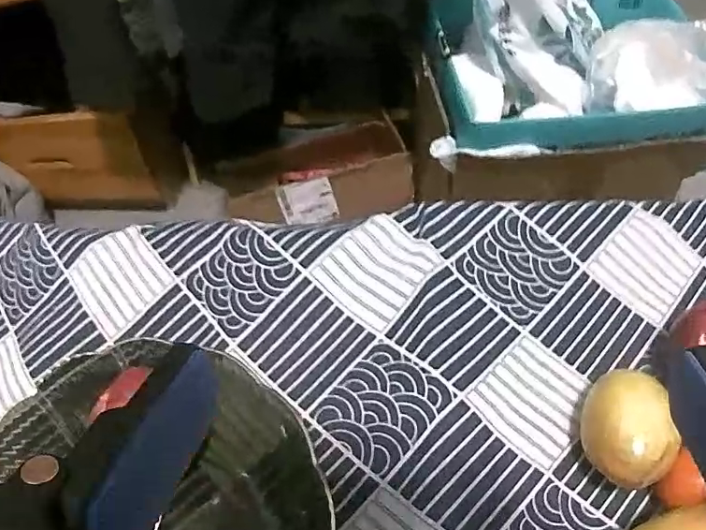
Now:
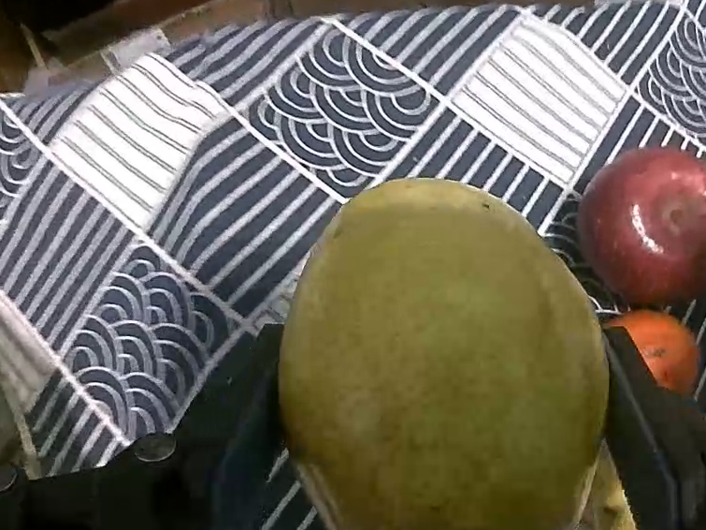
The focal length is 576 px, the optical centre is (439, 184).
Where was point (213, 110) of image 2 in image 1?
[434, 260]
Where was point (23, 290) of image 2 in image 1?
[276, 364]
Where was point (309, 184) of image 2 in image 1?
[497, 314]
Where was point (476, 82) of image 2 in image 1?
[603, 255]
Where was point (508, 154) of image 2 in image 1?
[621, 303]
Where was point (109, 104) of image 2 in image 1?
[355, 246]
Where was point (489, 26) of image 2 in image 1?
[613, 216]
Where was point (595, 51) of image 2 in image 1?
[681, 234]
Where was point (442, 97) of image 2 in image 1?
[581, 264]
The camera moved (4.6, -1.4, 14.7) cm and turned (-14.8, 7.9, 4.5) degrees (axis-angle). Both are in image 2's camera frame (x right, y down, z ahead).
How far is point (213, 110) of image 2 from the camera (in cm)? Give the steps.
In image 1: (434, 260)
Lens distortion: too large to triangulate
Estimated depth ≈ 25.6 cm
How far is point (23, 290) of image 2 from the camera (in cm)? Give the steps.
In image 1: (276, 364)
Lens distortion: too large to triangulate
Estimated depth ≈ 22.0 cm
